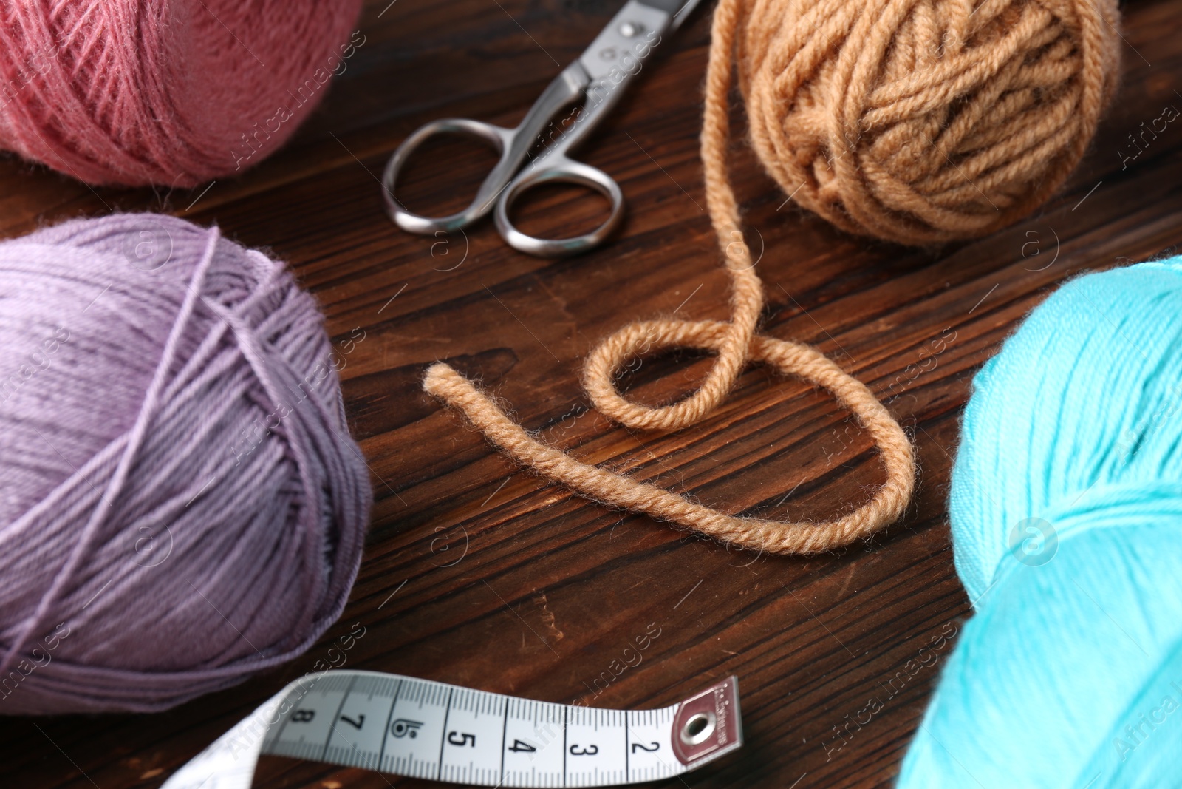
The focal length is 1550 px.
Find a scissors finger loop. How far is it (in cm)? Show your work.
Position in the image: (561, 177)
Edge pixels: (496, 227), (620, 191)
Apparent size = sqrt((620 - 496)**2 + (227 - 191)**2) = 129 px
True size ~ 2.7 cm
Depth = focal length * true size / apparent size = 1550 * 2.7 / 129 = 32.4 cm
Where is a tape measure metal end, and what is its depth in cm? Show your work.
Position in the image: (708, 724)
Edge pixels: (682, 763), (738, 678)
Apparent size = sqrt((738 - 682)**2 + (763 - 678)**2) = 102 px
True size ~ 1.6 cm
Depth = focal length * true size / apparent size = 1550 * 1.6 / 102 = 24.3 cm
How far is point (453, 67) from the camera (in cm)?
35.4
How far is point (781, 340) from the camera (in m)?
0.30
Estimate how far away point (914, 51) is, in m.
0.28
